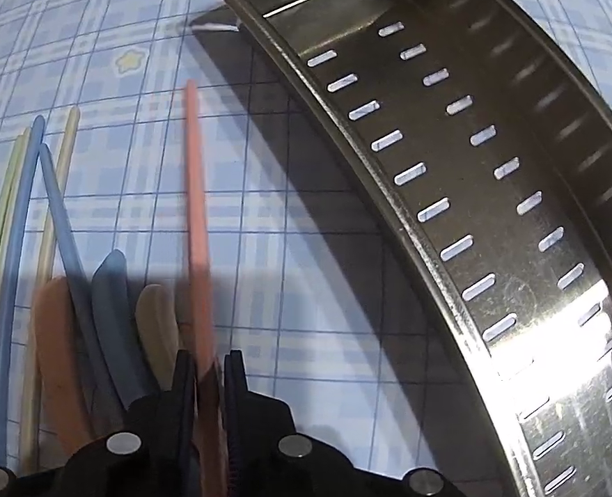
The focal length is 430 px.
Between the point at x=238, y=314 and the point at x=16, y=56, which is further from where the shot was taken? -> the point at x=16, y=56
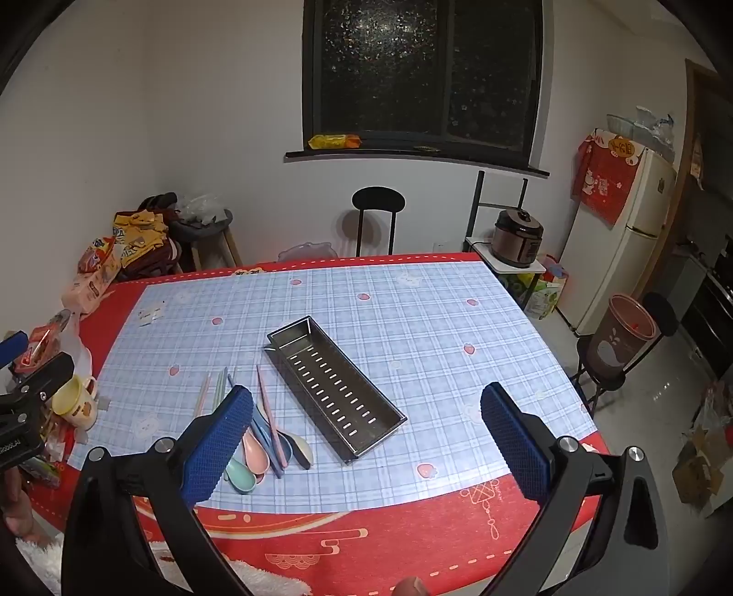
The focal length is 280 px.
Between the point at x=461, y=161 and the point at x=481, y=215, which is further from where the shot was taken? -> the point at x=481, y=215
